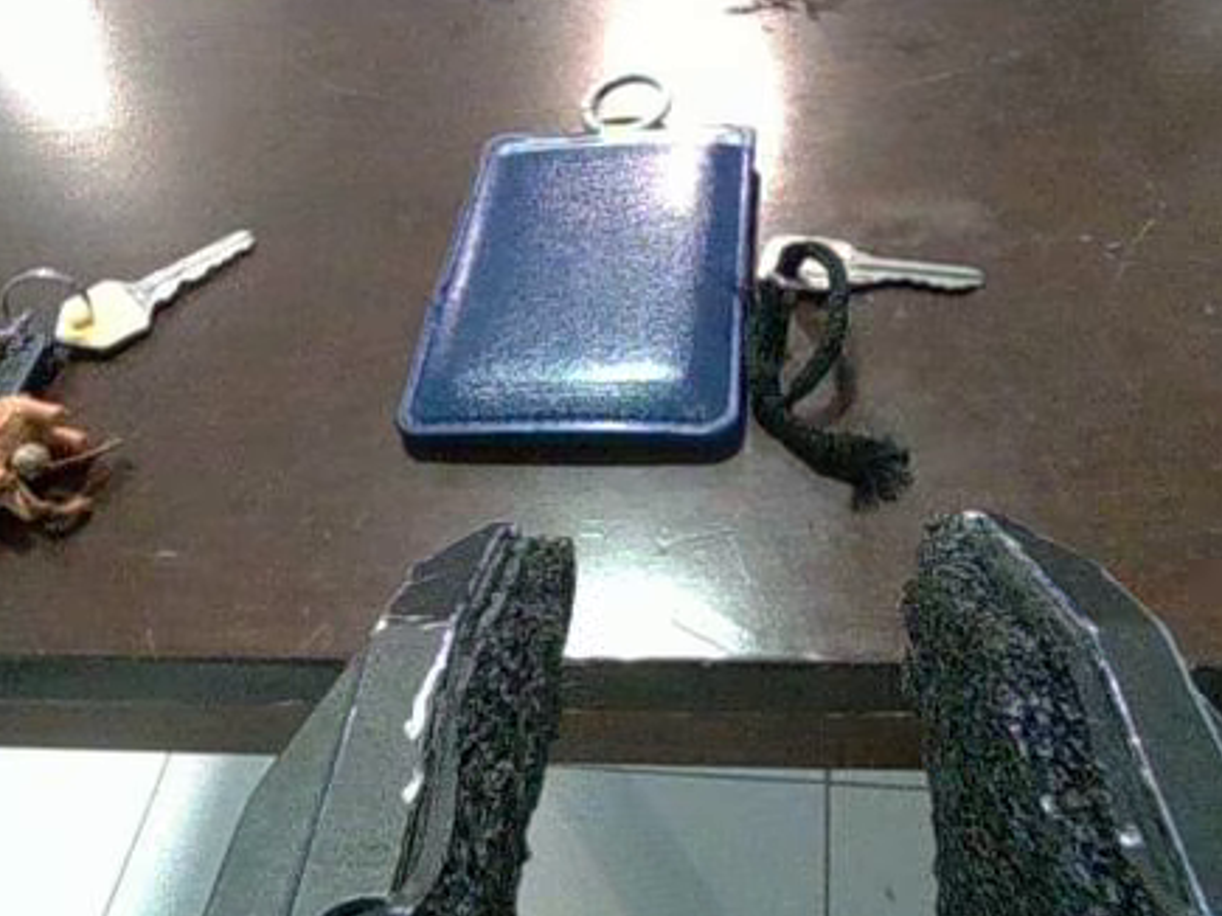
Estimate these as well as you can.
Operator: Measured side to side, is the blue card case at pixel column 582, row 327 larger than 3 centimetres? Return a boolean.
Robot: true
